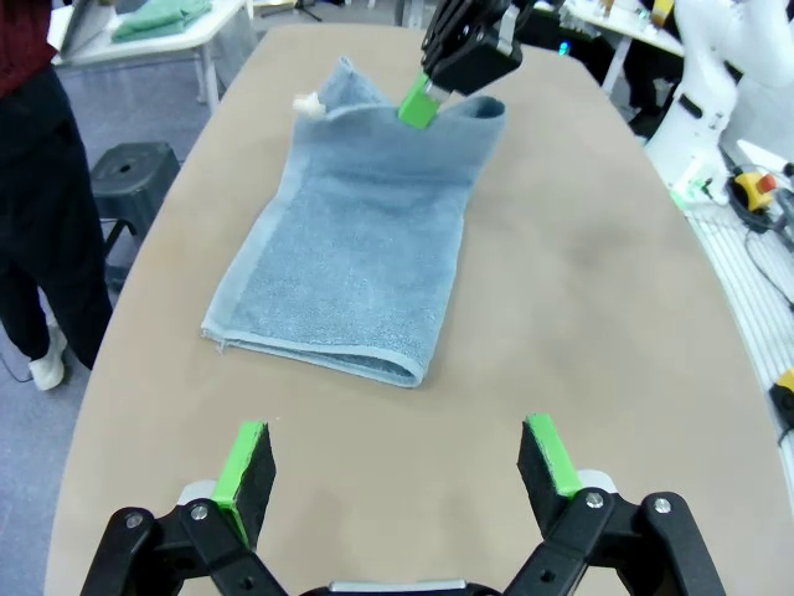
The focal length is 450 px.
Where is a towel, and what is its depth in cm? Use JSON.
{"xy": [360, 248], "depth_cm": 38.0}
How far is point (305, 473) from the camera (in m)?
0.267
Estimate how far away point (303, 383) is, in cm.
30.5
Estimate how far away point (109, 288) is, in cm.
136.1
